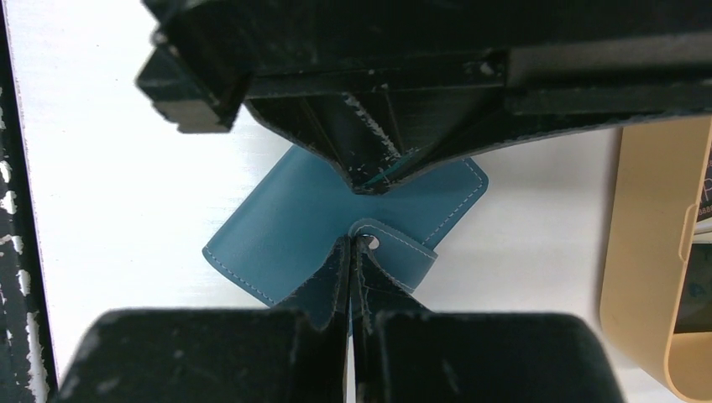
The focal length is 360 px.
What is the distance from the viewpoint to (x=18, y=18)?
0.127 meters

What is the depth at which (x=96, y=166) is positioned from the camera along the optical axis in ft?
0.468

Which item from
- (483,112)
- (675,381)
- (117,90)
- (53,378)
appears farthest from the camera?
(675,381)

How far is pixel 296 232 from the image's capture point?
0.490 ft

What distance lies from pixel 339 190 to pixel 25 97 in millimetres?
121

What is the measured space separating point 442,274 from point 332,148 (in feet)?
0.338

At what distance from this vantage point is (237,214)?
149 mm

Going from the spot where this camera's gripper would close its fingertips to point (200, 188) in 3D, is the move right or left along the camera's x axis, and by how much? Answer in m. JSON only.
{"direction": "left", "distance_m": 0.063}

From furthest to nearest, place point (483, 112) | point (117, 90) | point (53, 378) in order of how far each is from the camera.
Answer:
point (53, 378)
point (117, 90)
point (483, 112)

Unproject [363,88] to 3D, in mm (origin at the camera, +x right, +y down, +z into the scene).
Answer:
(2, -19, 61)

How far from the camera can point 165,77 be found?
4.3 centimetres

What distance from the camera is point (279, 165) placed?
14.7cm

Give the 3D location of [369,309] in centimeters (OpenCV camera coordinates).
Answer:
(0.3, 2.3, 7.7)

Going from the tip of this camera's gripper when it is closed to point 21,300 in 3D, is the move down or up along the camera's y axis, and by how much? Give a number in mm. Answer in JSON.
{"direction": "down", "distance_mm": 24}

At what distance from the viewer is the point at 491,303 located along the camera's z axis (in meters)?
0.191

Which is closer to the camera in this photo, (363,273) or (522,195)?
(363,273)

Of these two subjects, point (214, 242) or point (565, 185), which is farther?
point (565, 185)

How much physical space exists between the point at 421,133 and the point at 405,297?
42 millimetres

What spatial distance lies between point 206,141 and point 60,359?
11.9cm

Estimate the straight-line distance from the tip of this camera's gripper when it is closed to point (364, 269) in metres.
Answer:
0.044

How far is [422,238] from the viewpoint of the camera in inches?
6.22

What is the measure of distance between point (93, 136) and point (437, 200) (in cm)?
14.0

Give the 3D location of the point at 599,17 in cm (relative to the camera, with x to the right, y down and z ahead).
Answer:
(2.2, -1.6, 3.2)

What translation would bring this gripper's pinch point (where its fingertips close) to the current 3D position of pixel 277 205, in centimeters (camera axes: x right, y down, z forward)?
(-2.9, -1.6, -0.2)

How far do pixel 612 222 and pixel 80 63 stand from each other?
0.808ft

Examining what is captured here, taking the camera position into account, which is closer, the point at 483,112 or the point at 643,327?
the point at 483,112

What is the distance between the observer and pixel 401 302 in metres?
0.082
